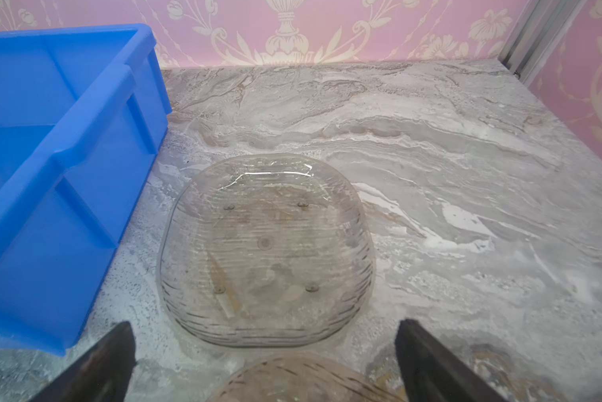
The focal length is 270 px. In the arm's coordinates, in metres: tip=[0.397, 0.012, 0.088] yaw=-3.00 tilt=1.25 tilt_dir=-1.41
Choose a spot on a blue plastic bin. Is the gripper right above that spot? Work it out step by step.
Blue plastic bin: pixel (25, 120)
Going straight down, the gripper lands at: (270, 382)
Gap right in the picture ≈ -0.280 m
Gap up in the picture ≈ 0.241 m
Picture right, in the arm's axes = (cos(yaw), sin(yaw)) = (cos(-3.00), sin(-3.00)) = (-0.990, -0.141)
Picture up, in the arm's axes = (-sin(yaw), cos(yaw)) = (0.141, -0.990)
Move = gap right × picture right + gap up × picture up = -0.280 × (-0.990, -0.141) + 0.241 × (0.141, -0.990) = (0.311, -0.199) m
New position = tip + move = (0.397, 0.012) + (0.311, -0.199) = (0.708, -0.187) m
Distance to move = √(0.311² + (-0.199)²) = 0.369 m
Lined up (within 0.02 m)? 0.369 ≥ 0.02, so no
